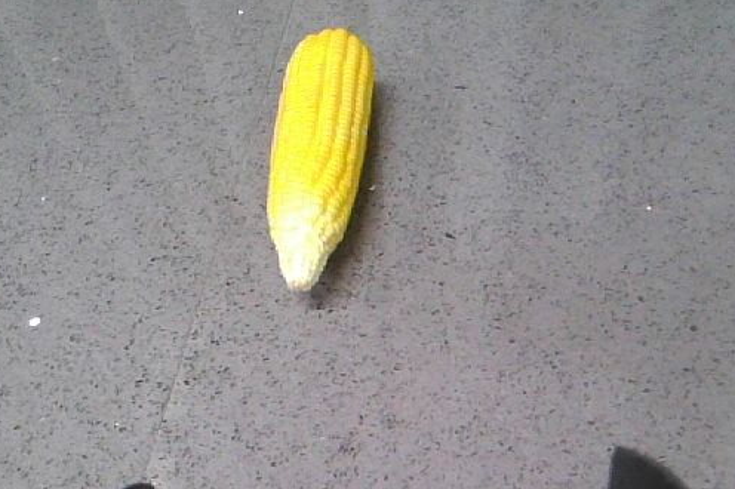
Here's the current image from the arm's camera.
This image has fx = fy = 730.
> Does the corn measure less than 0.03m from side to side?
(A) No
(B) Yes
(A)
